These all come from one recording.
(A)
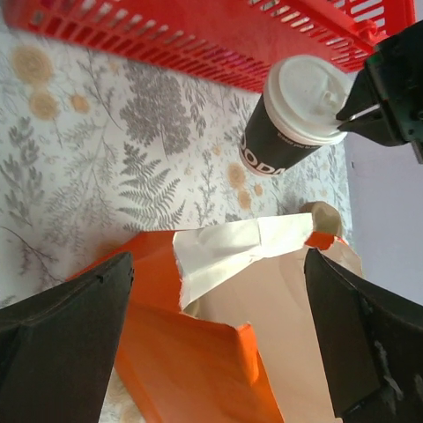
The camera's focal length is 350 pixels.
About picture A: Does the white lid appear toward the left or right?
Right.

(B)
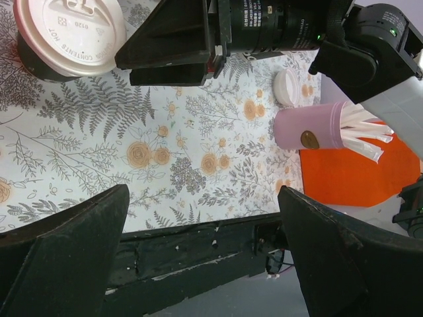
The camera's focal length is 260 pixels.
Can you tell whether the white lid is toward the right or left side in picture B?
Right.

